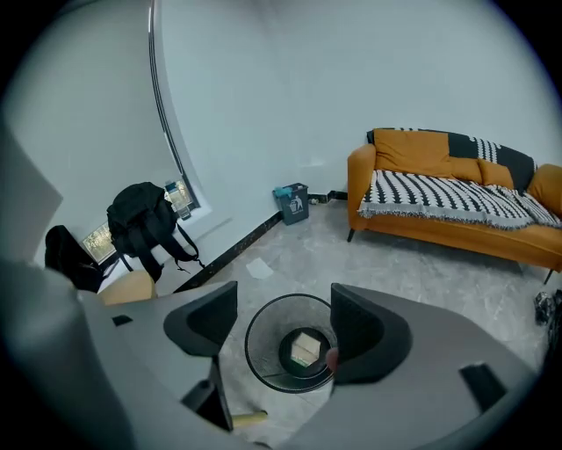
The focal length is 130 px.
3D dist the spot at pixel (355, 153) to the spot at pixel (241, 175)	67 centimetres.
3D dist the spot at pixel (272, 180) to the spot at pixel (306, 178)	43 centimetres.
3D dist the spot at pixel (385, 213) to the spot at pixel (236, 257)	92 centimetres.
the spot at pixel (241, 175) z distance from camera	83 centimetres.
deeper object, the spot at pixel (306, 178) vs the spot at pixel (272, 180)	The spot at pixel (306, 178).
